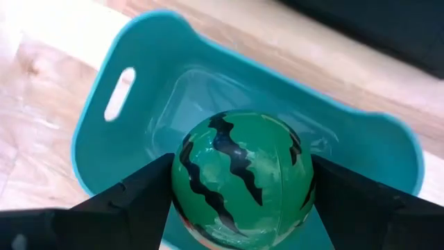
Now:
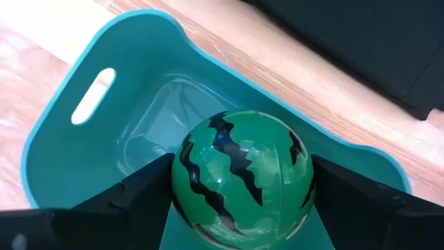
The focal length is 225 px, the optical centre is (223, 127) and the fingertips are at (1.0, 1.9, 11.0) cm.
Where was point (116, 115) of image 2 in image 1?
[141, 109]
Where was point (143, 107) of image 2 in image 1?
[165, 99]
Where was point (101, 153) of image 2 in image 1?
[132, 143]
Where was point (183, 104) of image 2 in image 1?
[201, 92]
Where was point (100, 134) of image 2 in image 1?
[129, 127]
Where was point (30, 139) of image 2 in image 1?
[75, 137]
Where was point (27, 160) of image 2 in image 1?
[76, 155]
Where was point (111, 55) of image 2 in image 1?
[130, 56]
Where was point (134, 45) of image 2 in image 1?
[149, 44]
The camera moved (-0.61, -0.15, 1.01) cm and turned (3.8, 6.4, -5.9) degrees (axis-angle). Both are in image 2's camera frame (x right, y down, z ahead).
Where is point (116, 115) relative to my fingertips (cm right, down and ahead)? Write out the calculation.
Same point in image 1: (141, 109)
Lens distortion: small
With the camera's turn undone = (141, 109) rotated by (-3.8, -6.4, 5.9) degrees = (113, 113)
Shift in x = 113 - 116 = -3 px, too small to triangulate
Estimated depth ~ 13.7 cm
Right of the camera = (x - centre x) * depth / focal length = (116 - 223) * 13.7 / 225 = -6.5 cm
Down from the camera = (y - centre y) * depth / focal length = (115 - 127) * 13.7 / 225 = -0.7 cm
Offset = (right, down, depth) - fingertips = (-6.5, -0.7, 13.7) - (1.0, 1.9, 11.0) = (-7.5, -2.6, 2.7) cm
Between the fingers? no
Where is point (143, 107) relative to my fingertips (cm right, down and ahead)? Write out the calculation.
Same point in image 1: (165, 99)
Lens distortion: small
With the camera's turn undone = (165, 99) rotated by (-3.8, -6.4, 5.9) degrees = (140, 106)
Shift in x = 140 - 143 = -3 px, too small to triangulate
Estimated depth ~ 15.2 cm
Right of the camera = (x - centre x) * depth / focal length = (143 - 223) * 15.2 / 225 = -5.4 cm
Down from the camera = (y - centre y) * depth / focal length = (107 - 127) * 15.2 / 225 = -1.4 cm
Offset = (right, down, depth) - fingertips = (-5.4, -1.4, 15.2) - (1.0, 1.9, 11.0) = (-6.4, -3.3, 4.2) cm
Between the fingers? no
